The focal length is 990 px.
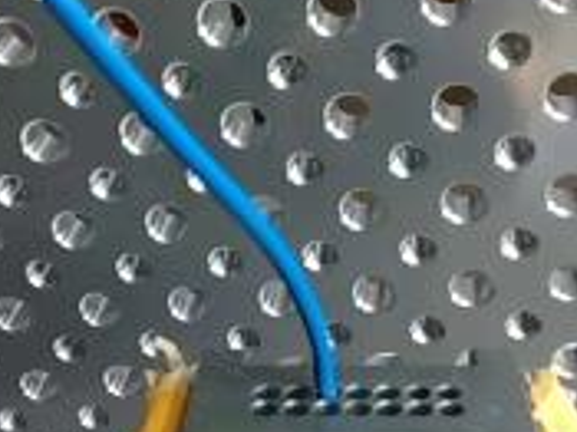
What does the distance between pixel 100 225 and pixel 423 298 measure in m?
0.068

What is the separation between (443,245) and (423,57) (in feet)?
0.129

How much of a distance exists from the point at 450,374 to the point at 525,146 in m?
0.076

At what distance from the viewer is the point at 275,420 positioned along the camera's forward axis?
115 millimetres

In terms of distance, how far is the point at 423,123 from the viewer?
18.4 cm

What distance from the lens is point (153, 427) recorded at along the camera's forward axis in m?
0.122

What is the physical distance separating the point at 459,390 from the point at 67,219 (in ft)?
0.373

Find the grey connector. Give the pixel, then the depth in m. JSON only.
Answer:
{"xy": [361, 430], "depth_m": 0.112}

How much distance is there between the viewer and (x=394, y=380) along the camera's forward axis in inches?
4.80

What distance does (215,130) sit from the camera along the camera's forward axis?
0.191m

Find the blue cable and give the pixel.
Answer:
[159, 123]

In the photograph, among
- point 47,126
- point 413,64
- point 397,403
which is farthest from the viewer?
point 47,126

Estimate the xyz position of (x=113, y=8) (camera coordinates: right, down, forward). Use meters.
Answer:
(-0.031, -0.037, 0.182)

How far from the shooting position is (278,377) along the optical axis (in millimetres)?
123

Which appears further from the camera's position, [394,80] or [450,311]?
[450,311]

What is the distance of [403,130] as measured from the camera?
0.185 meters

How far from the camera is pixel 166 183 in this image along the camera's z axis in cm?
19.8

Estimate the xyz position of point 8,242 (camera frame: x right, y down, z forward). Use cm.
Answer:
(-5.8, 0.6, 21.1)

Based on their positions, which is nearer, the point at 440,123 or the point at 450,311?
the point at 440,123
